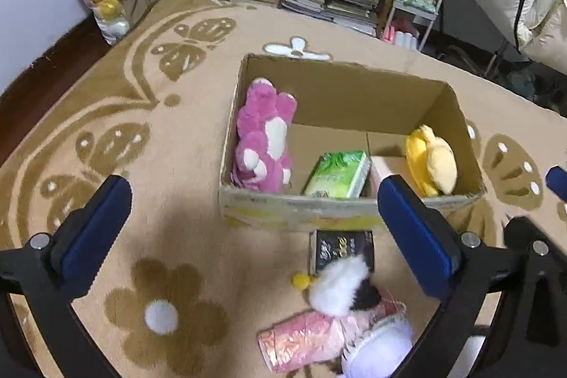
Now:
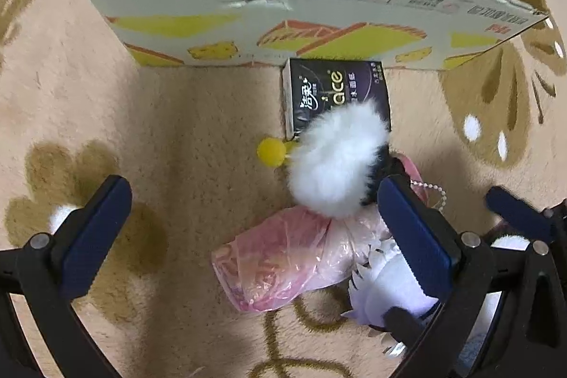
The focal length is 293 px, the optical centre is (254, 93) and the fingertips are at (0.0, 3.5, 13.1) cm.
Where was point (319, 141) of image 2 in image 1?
[328, 276]
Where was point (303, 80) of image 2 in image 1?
[323, 242]
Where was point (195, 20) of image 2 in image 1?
[269, 213]
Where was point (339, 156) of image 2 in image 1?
[339, 284]
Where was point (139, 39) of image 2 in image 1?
[234, 215]
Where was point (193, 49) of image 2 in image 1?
[262, 222]
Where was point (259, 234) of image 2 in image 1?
[289, 325]
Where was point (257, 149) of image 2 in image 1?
[292, 279]
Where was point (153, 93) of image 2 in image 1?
[230, 240]
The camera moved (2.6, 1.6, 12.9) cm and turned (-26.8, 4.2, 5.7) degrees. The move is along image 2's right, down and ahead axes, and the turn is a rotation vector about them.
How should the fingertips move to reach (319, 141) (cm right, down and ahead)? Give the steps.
Match in image 1: (328, 276)
Lens distortion: too large to triangulate
Depth by eye ≈ 14.0 cm
Right of the camera = (x - centre x) × depth / focal length = (319 - 254) × 14.0 / 293 = 3.1 cm
Down from the camera = (y - centre y) × depth / focal length = (141 - 93) × 14.0 / 293 = 2.3 cm
Offset = (right, down, depth) - fingertips = (3.1, 2.3, 14.0) - (0.0, 3.5, 13.1) = (3.1, -1.2, 0.9) cm
Would the fingertips close on that exact spot? maybe
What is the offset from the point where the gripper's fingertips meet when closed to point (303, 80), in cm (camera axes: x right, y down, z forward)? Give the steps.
Match in image 1: (323, 242)
Lens distortion: too large to triangulate
Depth by eye ≈ 16.5 cm
Right of the camera = (x - centre x) × depth / focal length = (303 - 254) × 16.5 / 293 = 2.8 cm
Down from the camera = (y - centre y) × depth / focal length = (80 - 93) × 16.5 / 293 = -0.7 cm
Offset = (right, down, depth) - fingertips = (2.8, -0.7, 16.5) - (0.0, 3.5, 13.1) = (2.8, -4.2, 3.4) cm
Would the fingertips close on that exact spot? no
